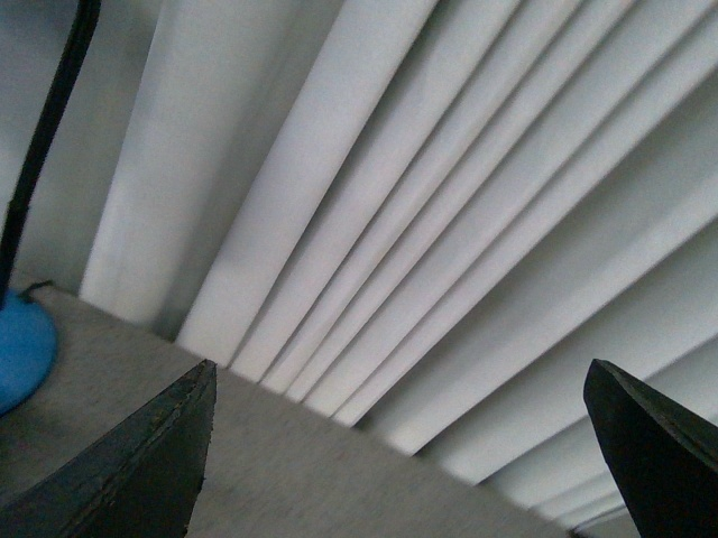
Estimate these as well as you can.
How far off is the grey table at (281, 471) from whoever took this picture? Answer in a sentence.

I'd say 41.3cm.

Distance between the thin black pole at (45, 135) and the white curtain at (449, 224) please
Tell me briefly.

approx 26.6cm

If I'm looking through this camera, how far away is the spot at (48, 377)? Tell me briefly.

Roughly 36.3cm.

